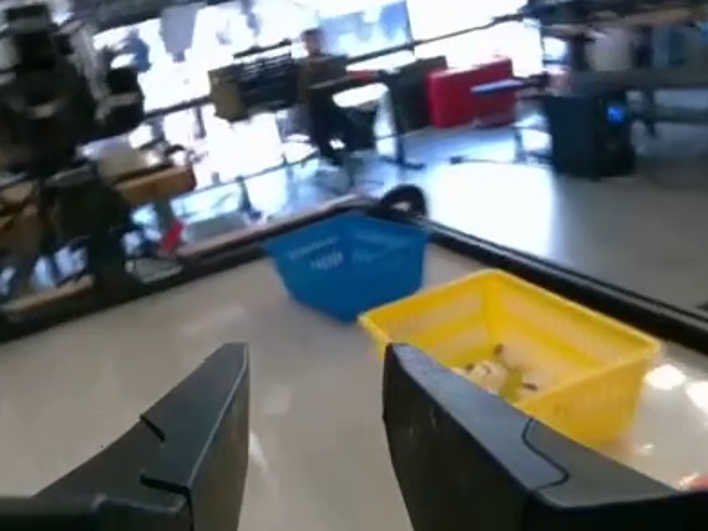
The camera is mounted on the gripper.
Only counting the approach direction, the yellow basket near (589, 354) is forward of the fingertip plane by 22cm.
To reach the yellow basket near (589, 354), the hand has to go right.
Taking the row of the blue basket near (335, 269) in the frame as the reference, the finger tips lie below it.
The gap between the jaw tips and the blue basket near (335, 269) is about 41cm.
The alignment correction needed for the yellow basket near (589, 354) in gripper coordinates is 18cm right and 11cm down.
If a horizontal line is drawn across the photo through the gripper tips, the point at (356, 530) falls below it.
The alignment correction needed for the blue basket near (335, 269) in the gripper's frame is 4cm right and 12cm down.
